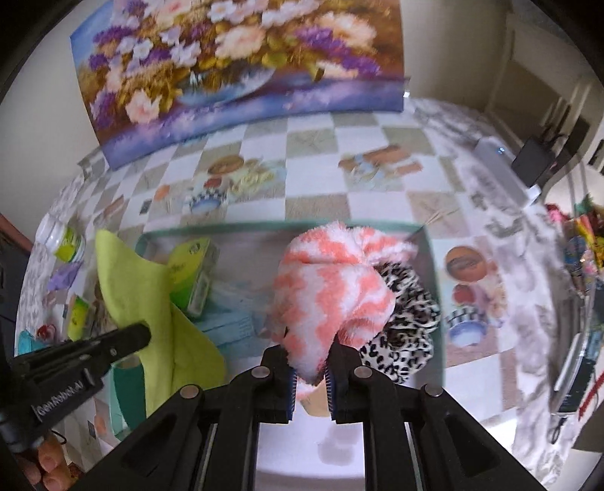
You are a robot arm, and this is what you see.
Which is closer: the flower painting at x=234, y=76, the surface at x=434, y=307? surface at x=434, y=307
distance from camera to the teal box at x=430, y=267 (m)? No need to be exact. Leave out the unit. 0.17
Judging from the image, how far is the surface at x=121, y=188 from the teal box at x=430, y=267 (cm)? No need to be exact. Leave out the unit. 49
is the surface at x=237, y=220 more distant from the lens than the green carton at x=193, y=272 yes
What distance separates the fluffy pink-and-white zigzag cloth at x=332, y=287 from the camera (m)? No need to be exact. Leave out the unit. 0.11
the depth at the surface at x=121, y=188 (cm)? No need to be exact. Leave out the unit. 31
